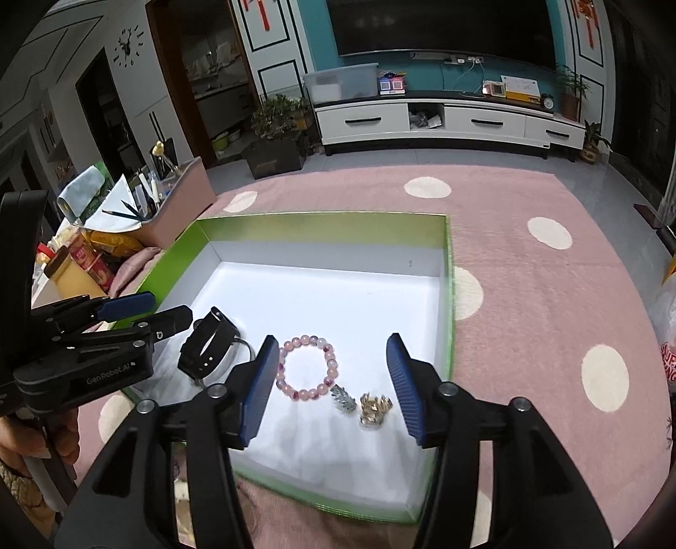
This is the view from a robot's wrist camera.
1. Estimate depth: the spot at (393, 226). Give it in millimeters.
About 212 mm.
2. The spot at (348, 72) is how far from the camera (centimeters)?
Roughly 125.5 cm from the viewpoint.
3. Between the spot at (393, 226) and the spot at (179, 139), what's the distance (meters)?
Estimated: 2.777 m.
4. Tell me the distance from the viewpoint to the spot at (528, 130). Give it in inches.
Depth: 47.0 in.
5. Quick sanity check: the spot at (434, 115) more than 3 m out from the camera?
nope
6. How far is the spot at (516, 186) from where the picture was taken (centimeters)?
Roughly 32.9 cm.
